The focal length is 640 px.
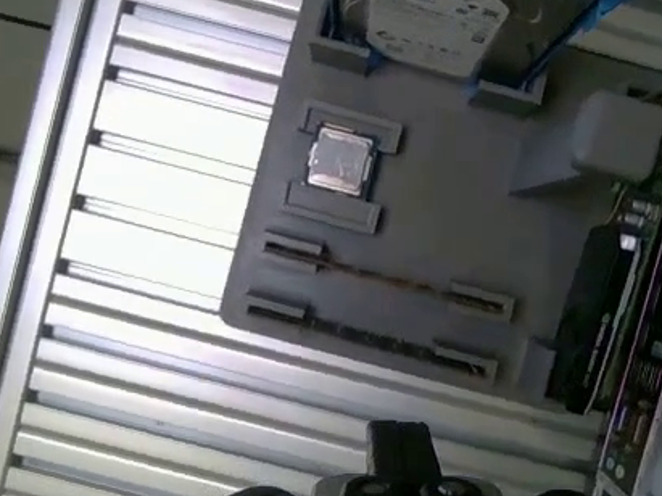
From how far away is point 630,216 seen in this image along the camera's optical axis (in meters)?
0.30

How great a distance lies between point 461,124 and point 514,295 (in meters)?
0.10

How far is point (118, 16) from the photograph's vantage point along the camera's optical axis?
0.38m

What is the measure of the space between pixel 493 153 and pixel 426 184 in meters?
0.04

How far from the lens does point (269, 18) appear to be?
1.220ft

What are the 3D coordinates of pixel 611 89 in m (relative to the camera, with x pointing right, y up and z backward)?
(0.163, 0.093, -0.363)

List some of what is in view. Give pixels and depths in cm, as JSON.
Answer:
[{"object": "ram", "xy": [382, 276], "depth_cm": 36.2}, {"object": "metal bracket", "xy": [591, 321], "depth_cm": 29.6}, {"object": "small square processor chip", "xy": [340, 163], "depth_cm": 35.3}, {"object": "grey holder", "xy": [482, 200], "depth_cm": 36.2}]

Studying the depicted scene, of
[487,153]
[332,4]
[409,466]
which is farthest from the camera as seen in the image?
[487,153]

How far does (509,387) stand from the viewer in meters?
0.36

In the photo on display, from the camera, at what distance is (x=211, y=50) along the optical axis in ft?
1.23

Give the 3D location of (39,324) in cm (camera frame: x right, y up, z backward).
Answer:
(-17.1, -4.5, -37.8)

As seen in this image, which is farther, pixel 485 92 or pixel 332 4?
pixel 485 92

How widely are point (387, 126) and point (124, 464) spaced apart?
25.1cm

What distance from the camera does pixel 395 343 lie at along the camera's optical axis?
0.36m

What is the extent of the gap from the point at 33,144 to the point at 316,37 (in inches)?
7.05

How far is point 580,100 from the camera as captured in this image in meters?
0.36

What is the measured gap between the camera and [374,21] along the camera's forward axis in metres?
0.31
